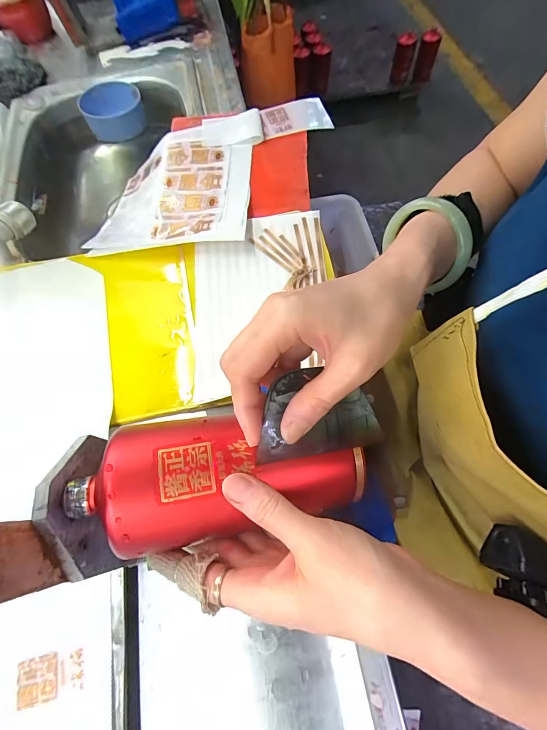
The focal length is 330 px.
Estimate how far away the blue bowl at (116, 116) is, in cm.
63.6
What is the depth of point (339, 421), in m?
0.21
